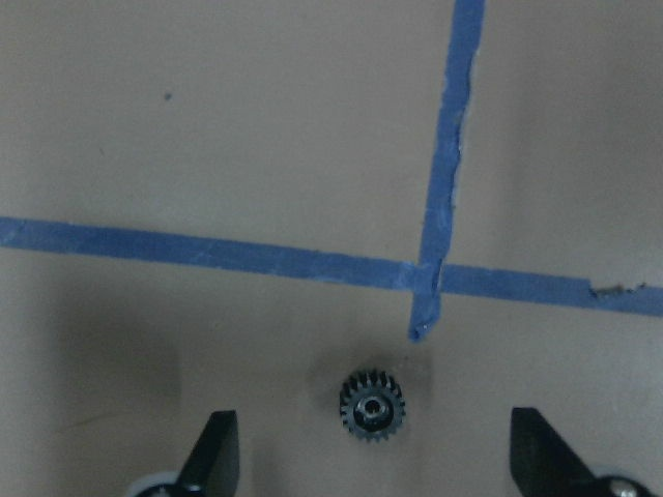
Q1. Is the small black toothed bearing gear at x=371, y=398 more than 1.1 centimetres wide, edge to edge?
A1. yes

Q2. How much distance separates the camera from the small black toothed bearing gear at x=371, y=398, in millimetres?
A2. 159

